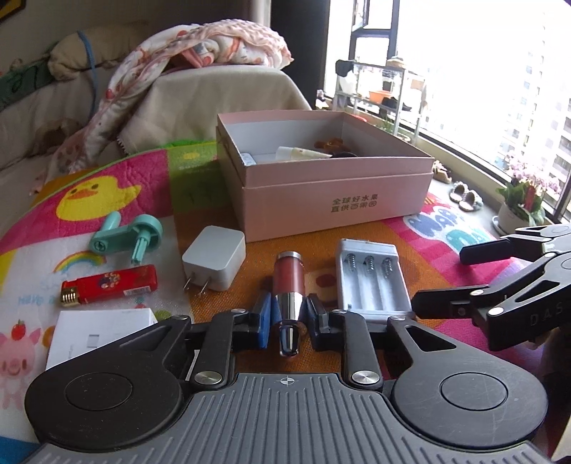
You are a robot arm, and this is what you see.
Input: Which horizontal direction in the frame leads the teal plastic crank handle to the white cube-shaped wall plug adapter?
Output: right
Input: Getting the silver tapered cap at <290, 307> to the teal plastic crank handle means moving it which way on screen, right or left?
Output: left
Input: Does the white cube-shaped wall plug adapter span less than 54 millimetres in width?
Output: yep
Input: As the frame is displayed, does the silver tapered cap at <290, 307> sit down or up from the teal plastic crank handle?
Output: down
